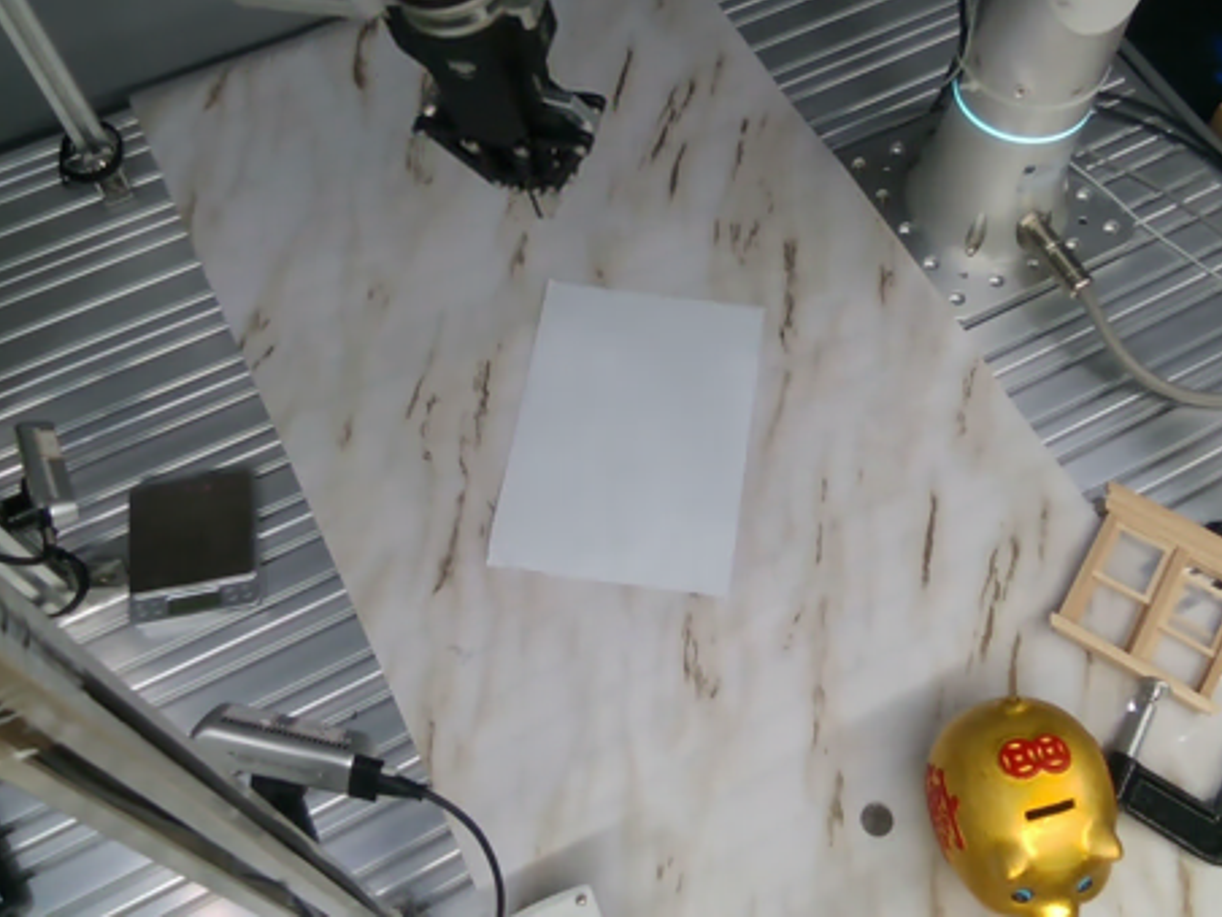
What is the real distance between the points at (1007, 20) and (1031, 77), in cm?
5.2
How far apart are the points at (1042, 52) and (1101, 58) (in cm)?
5.5
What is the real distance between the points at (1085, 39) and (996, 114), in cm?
10.8
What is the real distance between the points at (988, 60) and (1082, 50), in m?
0.079
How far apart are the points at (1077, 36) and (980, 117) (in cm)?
12.6
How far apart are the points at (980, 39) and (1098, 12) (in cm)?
10.9
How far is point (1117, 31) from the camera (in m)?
0.987
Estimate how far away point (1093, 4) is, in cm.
93.8
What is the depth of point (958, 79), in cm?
109.2
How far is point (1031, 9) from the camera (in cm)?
96.2
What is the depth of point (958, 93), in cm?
109.5
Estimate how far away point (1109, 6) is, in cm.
94.7
